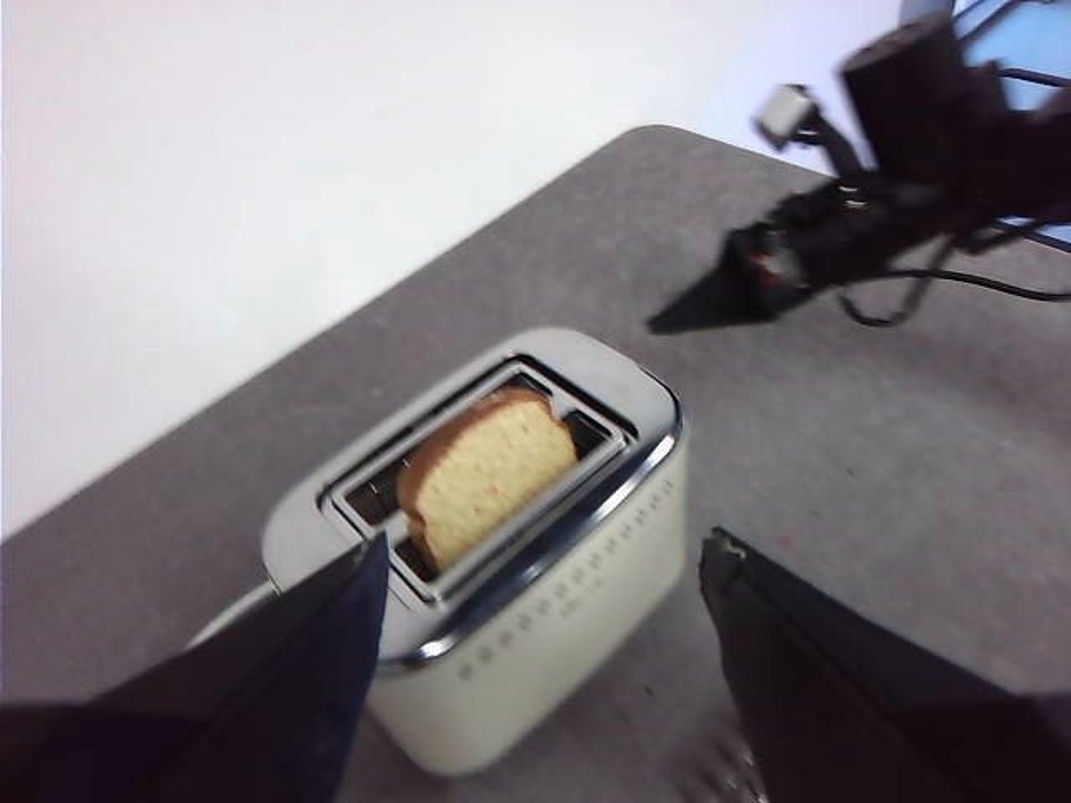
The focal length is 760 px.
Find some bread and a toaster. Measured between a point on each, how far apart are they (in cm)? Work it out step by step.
Bread: at (504, 450), depth ≈ 41.5 cm
Toaster: at (489, 643), depth ≈ 39.8 cm
Gap in the image plane ≈ 10.0 cm
Depth gap = 41.5 - 39.8 = 1.7 cm
Total distance = √(gap in the image plane² + depth gap²) = √(10.0² + 1.7²) = 10.1 cm
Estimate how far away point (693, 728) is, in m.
0.506
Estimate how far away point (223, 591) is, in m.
0.639
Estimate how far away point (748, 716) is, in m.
0.114
